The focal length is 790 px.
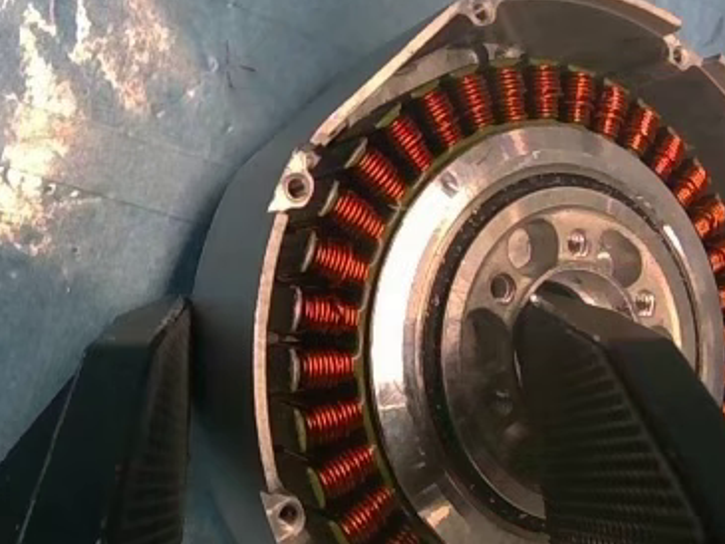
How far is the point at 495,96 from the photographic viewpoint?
11.0 cm

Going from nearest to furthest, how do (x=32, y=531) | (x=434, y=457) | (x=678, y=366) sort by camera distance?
(x=32, y=531) → (x=678, y=366) → (x=434, y=457)

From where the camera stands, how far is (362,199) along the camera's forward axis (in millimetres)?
102

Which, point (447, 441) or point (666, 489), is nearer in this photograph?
point (666, 489)

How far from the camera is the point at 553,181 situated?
0.113 meters

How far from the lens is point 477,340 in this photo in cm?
10.7

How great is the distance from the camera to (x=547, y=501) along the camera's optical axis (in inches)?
3.94

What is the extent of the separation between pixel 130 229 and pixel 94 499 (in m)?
0.050

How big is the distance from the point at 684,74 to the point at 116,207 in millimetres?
89

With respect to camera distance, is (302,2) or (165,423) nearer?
(165,423)

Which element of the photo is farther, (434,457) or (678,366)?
(434,457)

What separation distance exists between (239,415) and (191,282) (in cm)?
2.5

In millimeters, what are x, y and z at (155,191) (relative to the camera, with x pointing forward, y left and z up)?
(107, 29, 11)

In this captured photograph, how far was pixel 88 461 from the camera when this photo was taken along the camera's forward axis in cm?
6.6

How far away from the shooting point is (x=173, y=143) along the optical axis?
10.8 centimetres

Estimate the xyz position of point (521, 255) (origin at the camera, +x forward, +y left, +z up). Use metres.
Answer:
(0.110, -0.021, 0.002)

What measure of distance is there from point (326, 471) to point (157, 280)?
0.034 m

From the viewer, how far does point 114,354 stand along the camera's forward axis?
82mm

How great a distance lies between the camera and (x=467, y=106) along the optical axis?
4.23 inches

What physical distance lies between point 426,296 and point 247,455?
31 mm

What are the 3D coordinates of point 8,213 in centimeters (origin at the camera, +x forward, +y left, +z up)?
(9.8, 4.6, 0.8)

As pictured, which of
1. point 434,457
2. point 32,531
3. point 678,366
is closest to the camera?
point 32,531

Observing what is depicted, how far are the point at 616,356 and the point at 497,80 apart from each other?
0.045 meters
